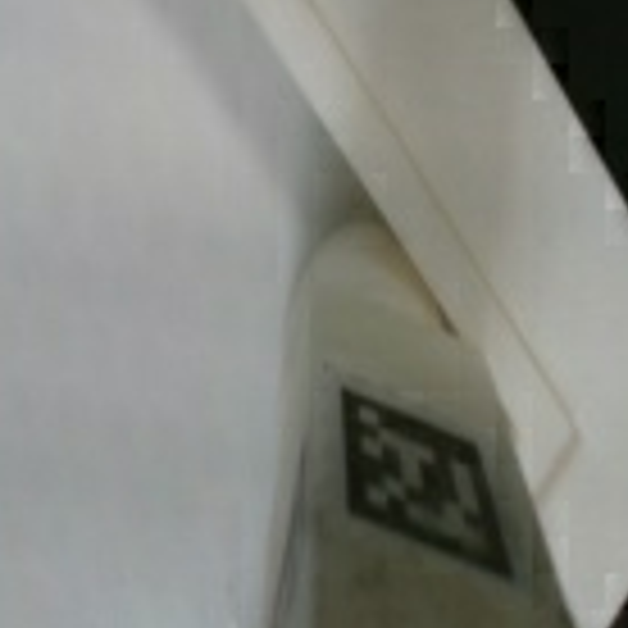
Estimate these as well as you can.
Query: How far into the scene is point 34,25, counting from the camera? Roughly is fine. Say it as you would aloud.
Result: six inches
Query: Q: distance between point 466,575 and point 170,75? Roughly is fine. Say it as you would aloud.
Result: four inches
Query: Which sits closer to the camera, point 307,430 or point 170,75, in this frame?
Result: point 307,430
